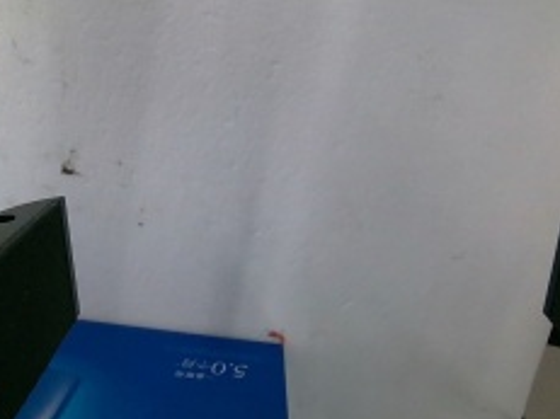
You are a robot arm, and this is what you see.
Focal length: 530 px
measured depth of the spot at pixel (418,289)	27.5 centimetres
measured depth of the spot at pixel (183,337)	26.8 centimetres
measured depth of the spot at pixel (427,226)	26.5 centimetres
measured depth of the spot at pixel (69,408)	20.9 centimetres
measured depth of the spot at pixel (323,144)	25.0 centimetres
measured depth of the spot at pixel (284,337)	28.0 centimetres
